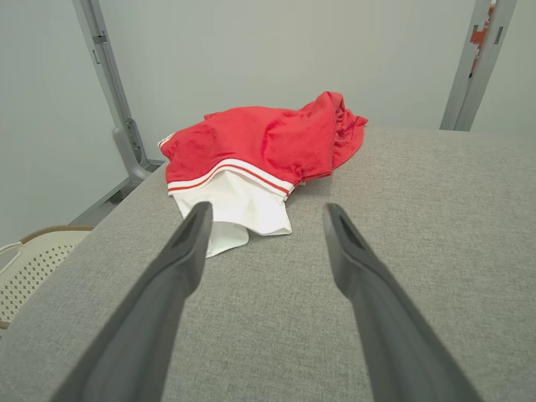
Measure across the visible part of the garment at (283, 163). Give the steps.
Actual size ≈ 27.2 cm
Edges: (172, 195), (362, 141)
Size in pixels = sqrt((362 - 172)^2 + (195 - 141)^2) = 198 px
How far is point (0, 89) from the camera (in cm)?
55.2
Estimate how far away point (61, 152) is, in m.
0.699
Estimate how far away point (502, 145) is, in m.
0.385
